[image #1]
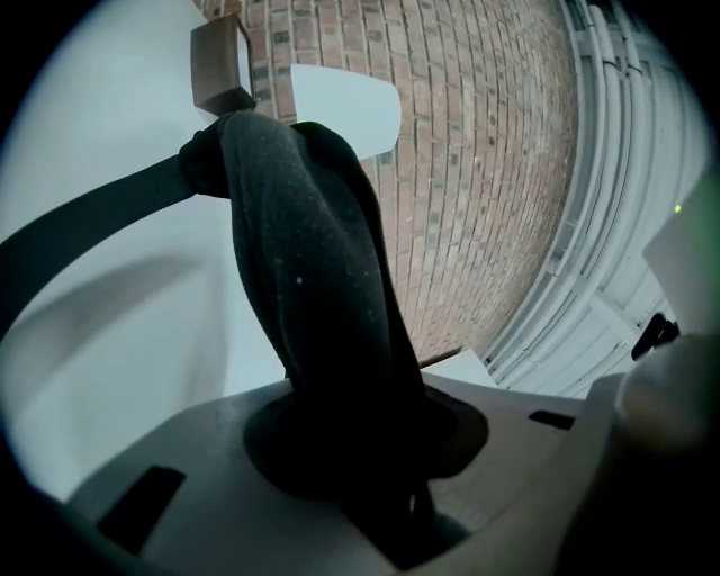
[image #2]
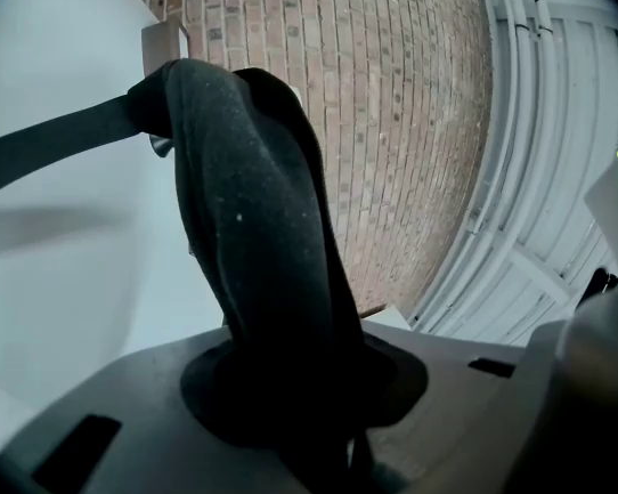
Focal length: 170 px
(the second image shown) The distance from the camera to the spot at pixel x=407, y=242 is 1.077 meters.
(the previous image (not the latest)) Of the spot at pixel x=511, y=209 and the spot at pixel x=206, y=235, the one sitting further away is the spot at pixel x=511, y=209.
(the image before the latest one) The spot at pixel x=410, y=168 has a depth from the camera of 0.433 meters.
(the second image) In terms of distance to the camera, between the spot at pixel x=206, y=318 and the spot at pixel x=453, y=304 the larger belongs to the spot at pixel x=453, y=304.
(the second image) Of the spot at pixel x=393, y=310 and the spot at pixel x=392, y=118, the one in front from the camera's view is the spot at pixel x=392, y=118.
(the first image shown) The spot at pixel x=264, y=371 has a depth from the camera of 0.338 meters.
